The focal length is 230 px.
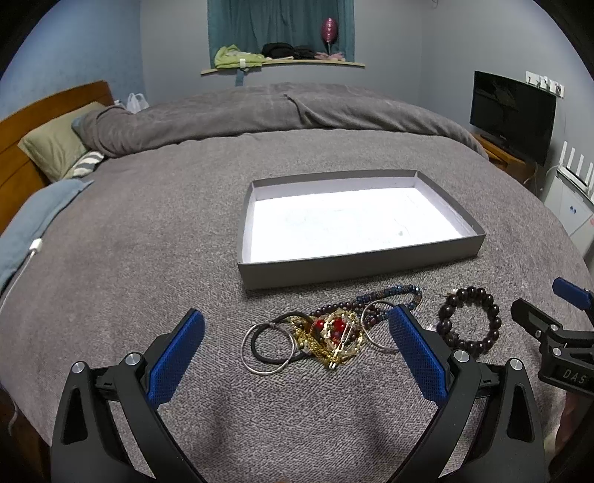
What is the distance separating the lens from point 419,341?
0.251ft

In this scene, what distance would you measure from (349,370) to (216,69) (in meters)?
2.47

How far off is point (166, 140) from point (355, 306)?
906 mm

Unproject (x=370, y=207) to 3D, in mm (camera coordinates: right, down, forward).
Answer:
(110, -58, 331)

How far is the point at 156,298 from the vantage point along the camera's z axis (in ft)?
0.71

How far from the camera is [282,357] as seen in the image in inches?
6.64

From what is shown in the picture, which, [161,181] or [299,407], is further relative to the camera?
[161,181]

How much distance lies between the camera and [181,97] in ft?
5.75

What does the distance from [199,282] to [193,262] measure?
40 millimetres

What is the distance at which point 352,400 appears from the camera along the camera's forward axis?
5.53 inches

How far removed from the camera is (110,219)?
364mm

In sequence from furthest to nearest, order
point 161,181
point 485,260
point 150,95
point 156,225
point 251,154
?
point 150,95
point 251,154
point 161,181
point 156,225
point 485,260

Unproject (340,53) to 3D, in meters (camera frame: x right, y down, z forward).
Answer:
(0.462, -2.026, 1.755)

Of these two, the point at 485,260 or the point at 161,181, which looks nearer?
the point at 485,260

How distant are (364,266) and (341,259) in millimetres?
28

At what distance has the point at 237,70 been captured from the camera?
5.496 feet

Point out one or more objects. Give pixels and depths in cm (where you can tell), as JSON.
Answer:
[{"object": "shallow grey box", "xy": [356, 266], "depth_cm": 21.1}, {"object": "bed", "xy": [149, 242], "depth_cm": 30.2}, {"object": "TV", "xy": [512, 112]}, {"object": "rolled grey duvet", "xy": [260, 115], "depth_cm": 70.9}, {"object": "white charging cable", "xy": [35, 247]}, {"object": "dark wooden bead bracelet", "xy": [469, 321]}]

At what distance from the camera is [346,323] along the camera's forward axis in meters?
0.17
